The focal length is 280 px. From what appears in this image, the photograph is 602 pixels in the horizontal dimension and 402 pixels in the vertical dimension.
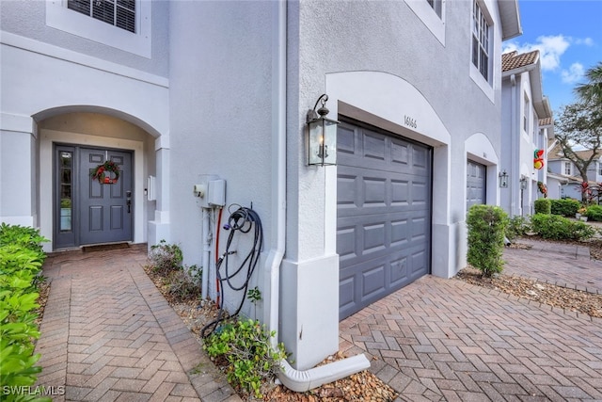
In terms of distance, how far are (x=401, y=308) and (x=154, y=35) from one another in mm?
6702

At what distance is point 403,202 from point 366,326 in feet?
6.65

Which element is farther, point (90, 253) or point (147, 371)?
point (90, 253)

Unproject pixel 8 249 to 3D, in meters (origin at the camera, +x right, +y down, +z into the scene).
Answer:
(-2.68, 0.44, 2.53)

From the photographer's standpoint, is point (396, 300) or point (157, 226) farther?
point (157, 226)

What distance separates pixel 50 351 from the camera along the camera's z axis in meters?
2.54

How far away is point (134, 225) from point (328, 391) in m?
6.73

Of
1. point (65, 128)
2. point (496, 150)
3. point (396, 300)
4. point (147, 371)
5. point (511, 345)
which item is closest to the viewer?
point (147, 371)

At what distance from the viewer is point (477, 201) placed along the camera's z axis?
702 cm

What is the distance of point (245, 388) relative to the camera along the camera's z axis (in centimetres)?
212

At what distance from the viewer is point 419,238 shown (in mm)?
4891

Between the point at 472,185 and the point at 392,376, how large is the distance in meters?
5.77

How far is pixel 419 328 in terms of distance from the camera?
126 inches

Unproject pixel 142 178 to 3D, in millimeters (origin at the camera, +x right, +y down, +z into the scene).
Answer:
(-4158, -592, 7227)

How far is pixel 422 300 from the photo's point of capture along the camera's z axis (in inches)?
157

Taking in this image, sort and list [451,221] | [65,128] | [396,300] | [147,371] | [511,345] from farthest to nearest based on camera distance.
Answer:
[65,128] > [451,221] > [396,300] > [511,345] > [147,371]

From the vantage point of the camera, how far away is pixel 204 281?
12.0 ft

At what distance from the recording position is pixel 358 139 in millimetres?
3424

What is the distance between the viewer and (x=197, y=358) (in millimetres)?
2520

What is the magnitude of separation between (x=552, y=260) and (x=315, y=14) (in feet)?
25.3

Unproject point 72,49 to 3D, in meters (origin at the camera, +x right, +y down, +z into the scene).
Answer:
(-3.89, -2.59, 4.70)

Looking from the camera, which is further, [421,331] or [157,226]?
[157,226]

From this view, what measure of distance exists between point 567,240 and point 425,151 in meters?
7.82
